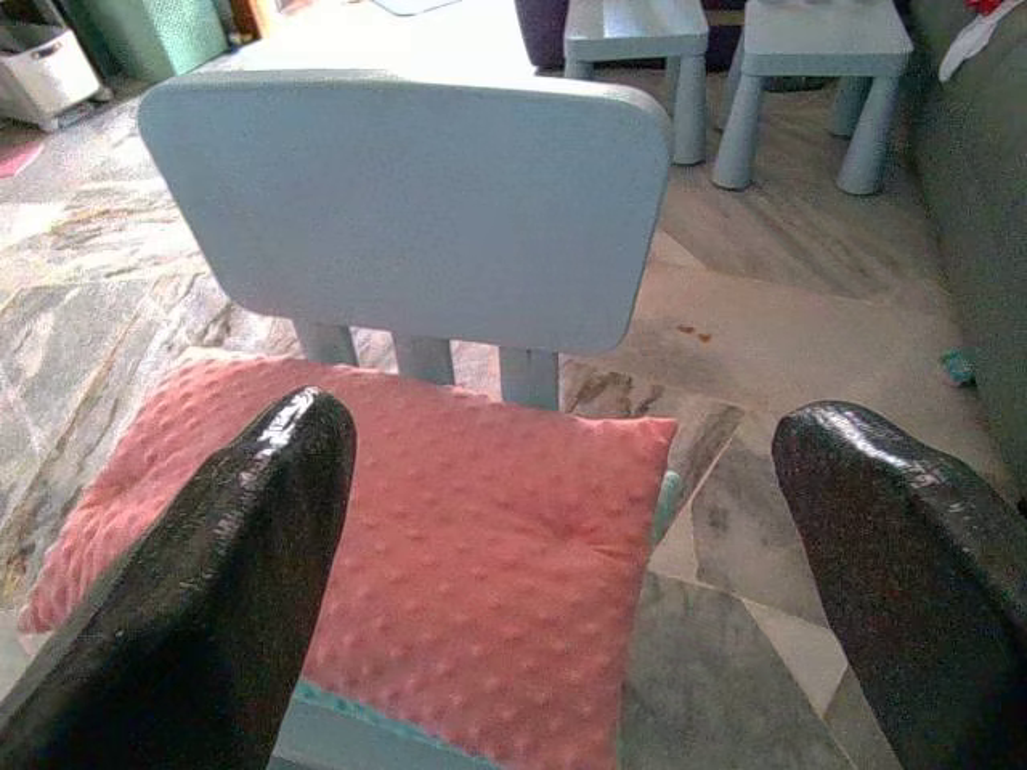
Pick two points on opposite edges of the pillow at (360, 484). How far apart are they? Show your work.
Real size ~ 21.4 cm
Endpoints: (321, 686), (383, 374)
Size in the image = sqrt((383 - 321)**2 + (686 - 374)**2) = 318 px
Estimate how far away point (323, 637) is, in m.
0.369
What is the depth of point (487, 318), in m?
0.480
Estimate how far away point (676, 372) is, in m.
1.070
